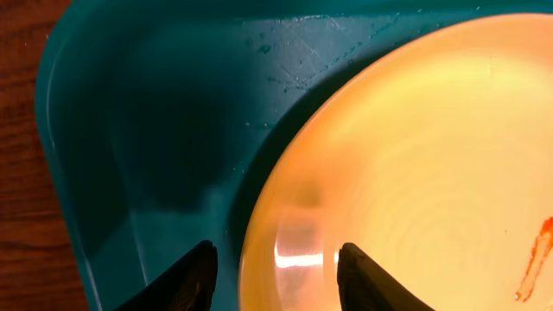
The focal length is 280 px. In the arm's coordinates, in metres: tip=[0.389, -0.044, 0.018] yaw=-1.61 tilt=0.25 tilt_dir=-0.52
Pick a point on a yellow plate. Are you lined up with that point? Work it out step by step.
Yellow plate: at (411, 176)
Spot straight below the gripper: (270, 228)
Error right in the picture ≈ 0.059 m
Error up in the picture ≈ 0.020 m
Picture right, in the arm's axes = (cos(yaw), sin(yaw)) = (cos(-1.61), sin(-1.61)) = (-0.039, -0.999)
Picture up, in the arm's axes = (-sin(yaw), cos(yaw)) = (0.999, -0.039)
Move = error right × picture right + error up × picture up = 0.059 × (-0.039, -0.999) + 0.020 × (0.999, -0.039) = (0.018, -0.060) m
Goal = tip + move = (0.389, -0.044) + (0.018, -0.060) = (0.407, -0.104) m
Distance to move = √(0.018² + (-0.060)²) = 0.063 m
Lined up (within 0.02 m)? 0.063 ≥ 0.02, so no
